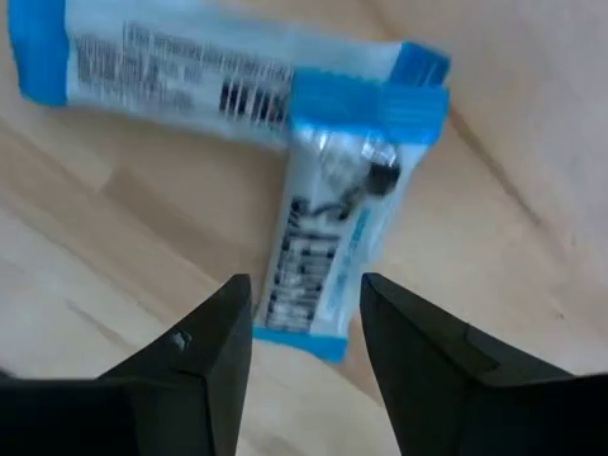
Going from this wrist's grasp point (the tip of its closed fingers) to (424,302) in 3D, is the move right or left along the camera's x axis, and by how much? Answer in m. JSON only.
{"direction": "right", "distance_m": 0.022}

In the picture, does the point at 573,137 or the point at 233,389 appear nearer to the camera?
the point at 233,389

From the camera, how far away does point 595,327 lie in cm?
13.4

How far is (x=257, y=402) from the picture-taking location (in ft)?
0.523

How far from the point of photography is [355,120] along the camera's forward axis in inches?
3.39

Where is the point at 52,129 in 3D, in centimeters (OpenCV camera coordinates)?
(-6.8, -2.7, 10.7)

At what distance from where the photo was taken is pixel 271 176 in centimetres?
11.1

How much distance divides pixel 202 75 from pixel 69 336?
0.113m

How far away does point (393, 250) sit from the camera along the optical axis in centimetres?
12.2

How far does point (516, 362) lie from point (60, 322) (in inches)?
5.62

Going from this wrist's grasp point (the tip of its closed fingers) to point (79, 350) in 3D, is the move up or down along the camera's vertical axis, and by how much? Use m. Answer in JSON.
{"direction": "down", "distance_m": 0.028}

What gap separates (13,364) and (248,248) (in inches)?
4.43

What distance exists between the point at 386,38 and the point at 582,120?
0.169 ft

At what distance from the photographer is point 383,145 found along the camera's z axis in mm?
89

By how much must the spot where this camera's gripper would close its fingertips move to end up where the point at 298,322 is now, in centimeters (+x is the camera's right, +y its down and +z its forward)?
(-0.6, 1.1, 1.6)

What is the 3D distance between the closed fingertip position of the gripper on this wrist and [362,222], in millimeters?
23

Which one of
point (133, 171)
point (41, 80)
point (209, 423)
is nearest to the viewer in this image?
point (209, 423)

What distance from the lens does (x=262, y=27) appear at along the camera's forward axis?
8.2 centimetres

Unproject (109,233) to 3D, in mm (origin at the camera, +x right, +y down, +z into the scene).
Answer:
(-59, 2, 123)

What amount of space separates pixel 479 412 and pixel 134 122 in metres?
0.099

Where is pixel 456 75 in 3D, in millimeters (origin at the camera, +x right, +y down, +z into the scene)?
(35, -36, 98)

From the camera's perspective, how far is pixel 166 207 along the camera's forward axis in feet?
0.386

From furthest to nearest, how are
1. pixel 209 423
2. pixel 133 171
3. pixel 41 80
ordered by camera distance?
pixel 133 171, pixel 41 80, pixel 209 423

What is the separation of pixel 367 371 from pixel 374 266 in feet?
0.150

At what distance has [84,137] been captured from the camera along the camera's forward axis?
0.353 feet

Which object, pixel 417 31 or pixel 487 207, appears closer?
pixel 417 31

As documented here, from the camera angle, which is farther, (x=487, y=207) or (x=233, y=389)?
(x=487, y=207)
